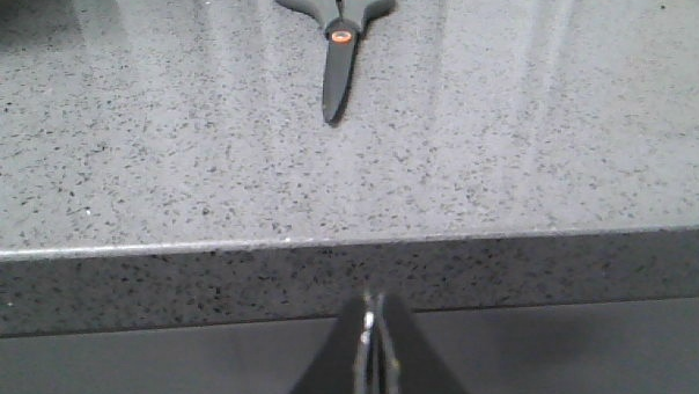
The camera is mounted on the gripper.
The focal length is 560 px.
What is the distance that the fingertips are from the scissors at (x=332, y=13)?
0.265 m

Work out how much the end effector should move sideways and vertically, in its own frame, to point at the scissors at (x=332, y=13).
left 0.022 m / up 0.045 m

